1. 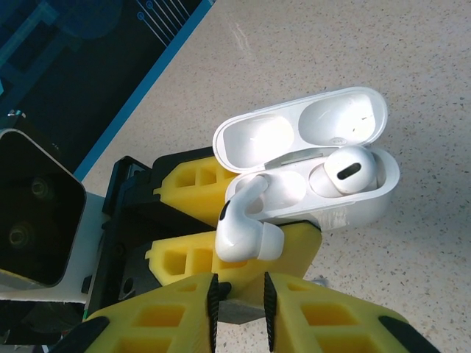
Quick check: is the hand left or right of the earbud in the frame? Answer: left
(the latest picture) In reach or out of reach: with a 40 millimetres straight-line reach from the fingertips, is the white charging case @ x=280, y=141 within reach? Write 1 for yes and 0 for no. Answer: 0
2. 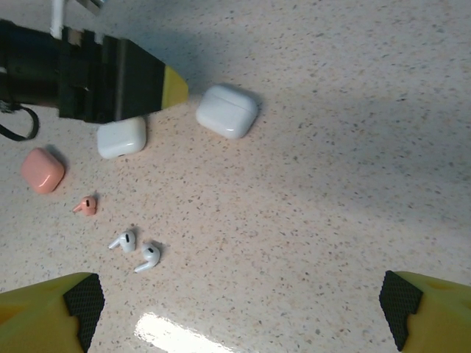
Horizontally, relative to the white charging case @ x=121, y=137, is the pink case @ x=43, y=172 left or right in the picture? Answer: left
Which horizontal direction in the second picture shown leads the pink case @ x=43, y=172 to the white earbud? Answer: right
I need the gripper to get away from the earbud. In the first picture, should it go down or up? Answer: down
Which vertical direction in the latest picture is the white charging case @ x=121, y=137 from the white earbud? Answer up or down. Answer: up
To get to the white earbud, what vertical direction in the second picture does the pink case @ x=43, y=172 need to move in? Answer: down
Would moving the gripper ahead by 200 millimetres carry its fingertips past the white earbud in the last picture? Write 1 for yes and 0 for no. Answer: 1
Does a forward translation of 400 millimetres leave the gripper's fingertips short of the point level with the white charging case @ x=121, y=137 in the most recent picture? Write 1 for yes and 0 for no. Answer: 0
